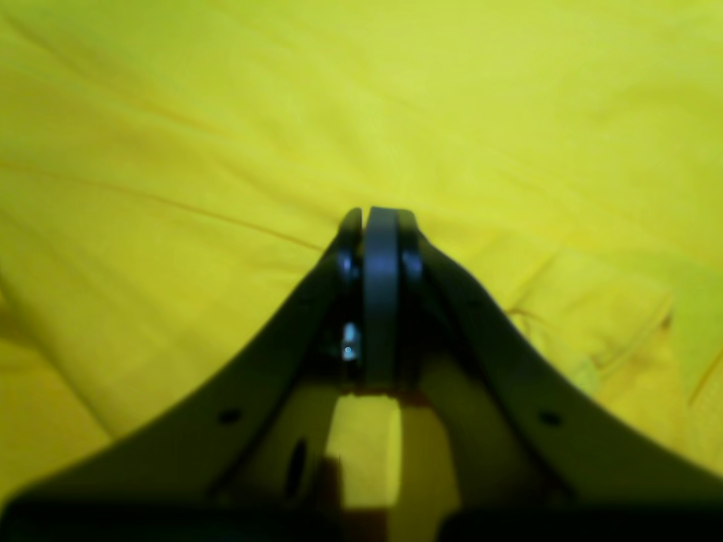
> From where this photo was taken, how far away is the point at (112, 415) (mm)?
121 mm
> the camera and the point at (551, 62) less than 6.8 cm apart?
nope
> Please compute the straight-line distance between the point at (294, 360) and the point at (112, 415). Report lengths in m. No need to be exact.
0.08 m
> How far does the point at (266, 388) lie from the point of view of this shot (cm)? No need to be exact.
6 cm
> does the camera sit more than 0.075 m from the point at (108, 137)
yep
